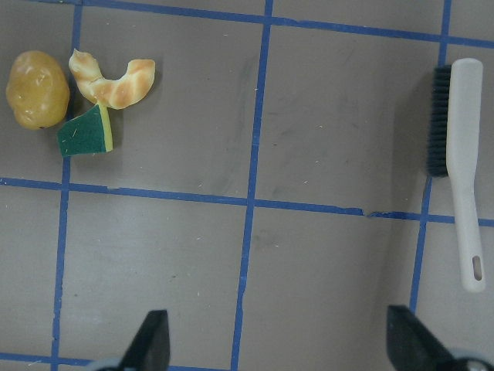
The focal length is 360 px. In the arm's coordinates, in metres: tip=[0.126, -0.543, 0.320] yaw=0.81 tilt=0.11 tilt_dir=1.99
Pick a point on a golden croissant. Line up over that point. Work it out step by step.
Golden croissant: at (117, 95)
Where the gripper would land: (250, 229)
Offset right in the picture ≈ -0.161 m
Offset up in the picture ≈ 0.172 m
Picture right, in the arm's axes = (cos(yaw), sin(yaw)) = (cos(0.81), sin(0.81)) = (0.689, 0.724)
Picture up, in the arm's axes = (-sin(yaw), cos(yaw)) = (-0.724, 0.689)
Move = offset right · picture right + offset up · picture up = -0.161 · (0.689, 0.724) + 0.172 · (-0.724, 0.689) = (-0.235, 0.002) m
Target = tip + move = (0.126, -0.543) + (-0.235, 0.002) = (-0.109, -0.541) m
Length of the move = √((-0.235)² + 0.002²) = 0.235 m
Lined up already (within 0.02 m)? 0.235 ≥ 0.02, so no
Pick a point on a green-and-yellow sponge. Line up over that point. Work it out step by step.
Green-and-yellow sponge: at (86, 133)
Where the gripper would land: (250, 229)
Offset right in the picture ≈ -0.198 m
Offset up in the picture ≈ 0.126 m
Picture right, in the arm's axes = (cos(yaw), sin(yaw)) = (cos(0.81), sin(0.81)) = (0.689, 0.724)
Picture up, in the arm's axes = (-sin(yaw), cos(yaw)) = (-0.724, 0.689)
Move = offset right · picture right + offset up · picture up = -0.198 · (0.689, 0.724) + 0.126 · (-0.724, 0.689) = (-0.228, -0.057) m
Target = tip + move = (0.126, -0.543) + (-0.228, -0.057) = (-0.102, -0.600) m
Length of the move = √((-0.228)² + (-0.057)²) = 0.235 m
Lined up already (within 0.02 m)? 0.235 ≥ 0.02, so no
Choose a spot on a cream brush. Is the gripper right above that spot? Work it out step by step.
Cream brush: at (464, 154)
Where the gripper would land: (250, 229)
Offset right in the picture ≈ 0.260 m
Offset up in the picture ≈ 0.091 m
Picture right, in the arm's axes = (cos(yaw), sin(yaw)) = (cos(0.81), sin(0.81)) = (0.689, 0.724)
Picture up, in the arm's axes = (-sin(yaw), cos(yaw)) = (-0.724, 0.689)
Move = offset right · picture right + offset up · picture up = 0.260 · (0.689, 0.724) + 0.091 · (-0.724, 0.689) = (0.113, 0.251) m
Target = tip + move = (0.126, -0.543) + (0.113, 0.251) = (0.239, -0.292) m
Length of the move = √(0.113² + 0.251²) = 0.275 m
Lined up (within 0.02 m)? 0.275 ≥ 0.02, so no
